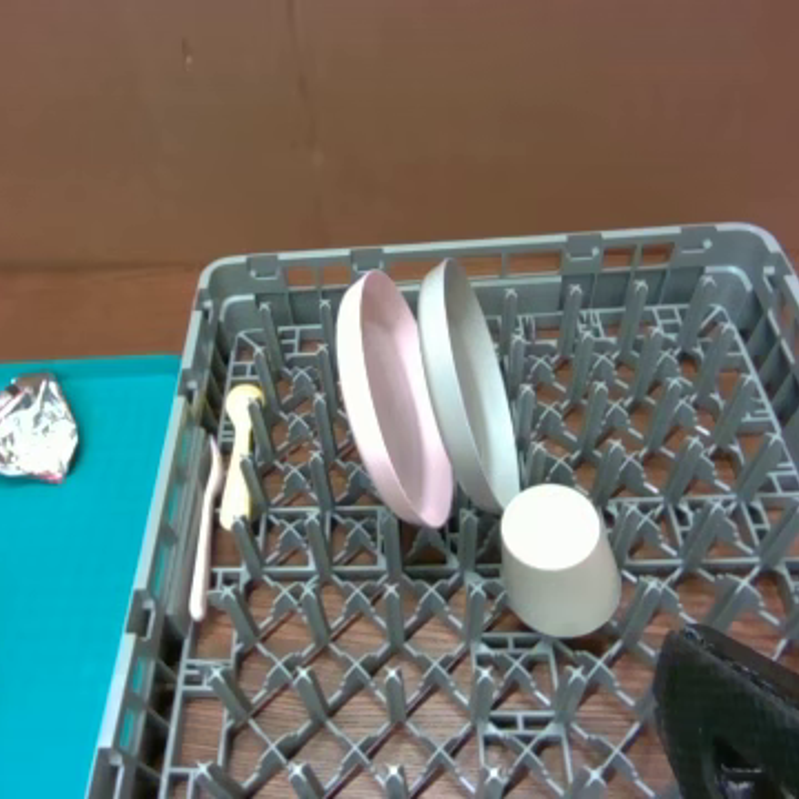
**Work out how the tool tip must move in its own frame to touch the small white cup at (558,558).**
13.7 cm to the right, 18.6 cm down, 26.8 cm forward

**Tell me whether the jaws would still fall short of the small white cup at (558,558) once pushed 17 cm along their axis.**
yep

